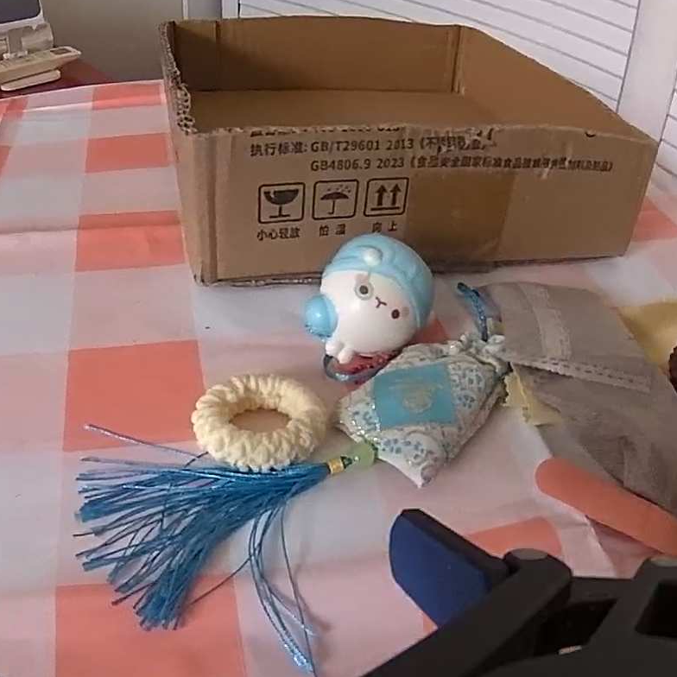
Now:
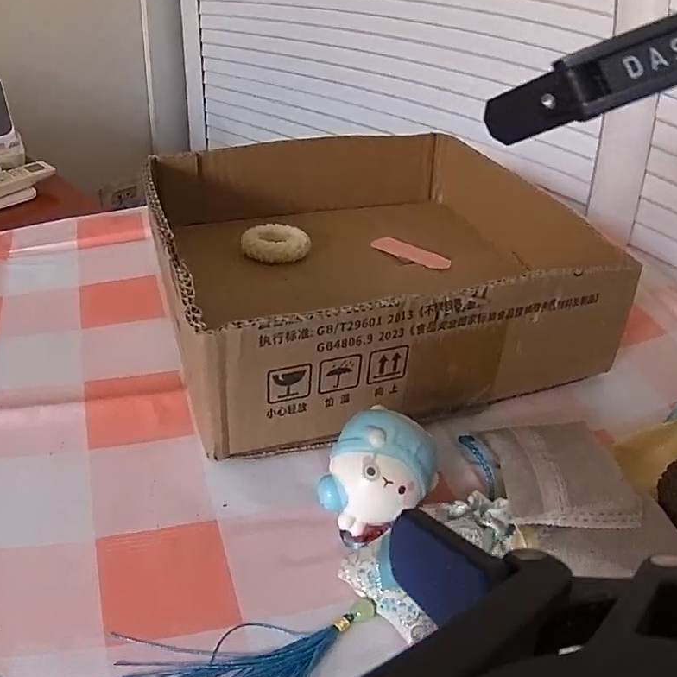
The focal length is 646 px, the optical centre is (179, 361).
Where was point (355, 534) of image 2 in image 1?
[342, 362]
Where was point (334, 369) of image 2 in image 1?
[329, 193]
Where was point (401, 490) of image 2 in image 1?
[394, 315]
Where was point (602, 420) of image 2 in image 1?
[613, 298]
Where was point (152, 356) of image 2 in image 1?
[151, 197]
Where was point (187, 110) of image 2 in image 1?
[221, 8]
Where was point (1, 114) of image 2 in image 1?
out of view
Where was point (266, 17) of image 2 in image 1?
out of view
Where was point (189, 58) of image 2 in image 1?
out of view
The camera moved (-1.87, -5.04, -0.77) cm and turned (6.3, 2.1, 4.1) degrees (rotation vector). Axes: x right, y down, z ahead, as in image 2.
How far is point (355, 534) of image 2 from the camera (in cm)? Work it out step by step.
In image 1: (342, 362)
Lens distortion: too large to triangulate
Depth ~ 26.1 cm
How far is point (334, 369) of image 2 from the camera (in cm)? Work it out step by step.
In image 1: (329, 193)
Lens distortion: too large to triangulate
Depth ~ 28.2 cm
